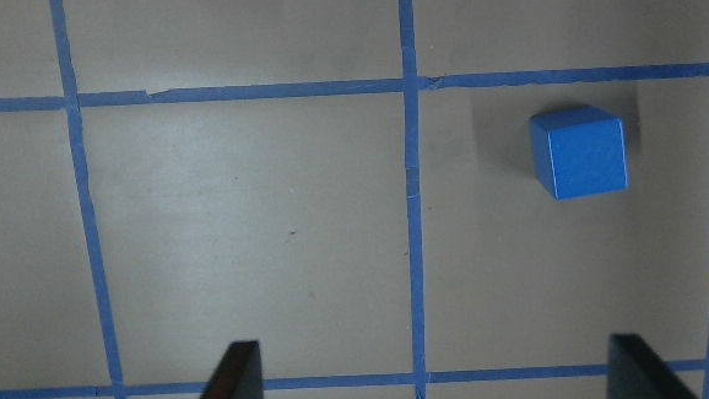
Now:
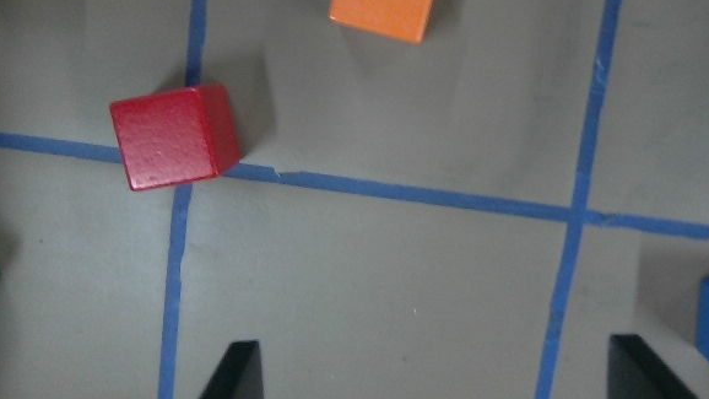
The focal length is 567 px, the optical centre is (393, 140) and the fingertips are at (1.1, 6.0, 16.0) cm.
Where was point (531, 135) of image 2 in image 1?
[356, 21]
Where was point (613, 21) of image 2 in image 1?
out of view
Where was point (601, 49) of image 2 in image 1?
out of view
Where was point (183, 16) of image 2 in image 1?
out of view
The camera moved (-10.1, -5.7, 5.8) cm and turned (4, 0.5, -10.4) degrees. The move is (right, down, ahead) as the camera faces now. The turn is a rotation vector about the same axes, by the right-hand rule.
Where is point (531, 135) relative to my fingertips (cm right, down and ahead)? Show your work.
Same point in image 1: (356, 21)
Lens distortion: small
Without the rotation = (356, 21) rotated by (-4, -0.5, 10.4) degrees = (370, 56)
Shift in x = 370 − 531 = -161 px
Pixels from centre = 370 − 393 = -23 px
Depth = (focal length × move right − pixels from centre × move ahead) / shift = (567 × (-10.1) − (-23) × 5.8) / (-161) = (-5726.7 − (-133.4)) / (-161) = -5593.3 / (-161) = 34.7 cm
Right of the camera = (x − centre x) × depth / focal length = (531 − 393) × 34.7 / 567 = 8.4 cm
Down from the camera = (y − centre y) × depth / focal length = (135 − 140) × 34.7 / 567 = -0.3 cm
Offset = (right, down, depth) − fingertips = (8.4, -0.3, 34.7) − (1.1, 6.0, 16.0) = (7.3, -6.3, 18.7) cm
Between the fingers? no
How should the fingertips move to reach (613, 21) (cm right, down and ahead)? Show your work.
Same point in image 1: out of view, so can't triangulate
Depth ≈ 33.7 cm
Right of the camera = (x − centre x) × depth / focal length = (613 − 393) × 33.7 / 567 = 13.1 cm
Down from the camera = (y − centre y) × depth / focal length = (21 − 140) × 33.7 / 567 = -7.1 cm
Offset = (right, down, depth) − fingertips = (13.1, -7.1, 33.7) − (1.1, 6.0, 16.0) = (12.0, -13.1, 17.7) cm
Between the fingers? no
